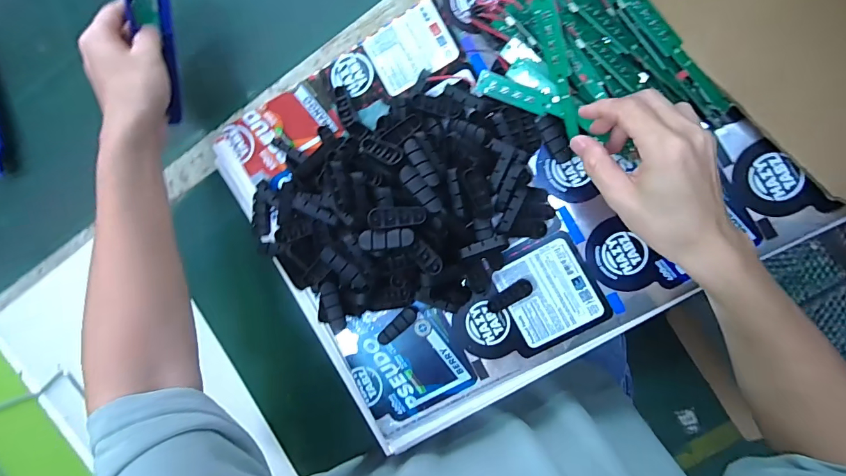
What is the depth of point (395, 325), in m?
0.41
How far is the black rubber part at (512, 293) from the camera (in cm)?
39.9
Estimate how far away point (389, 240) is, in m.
0.34
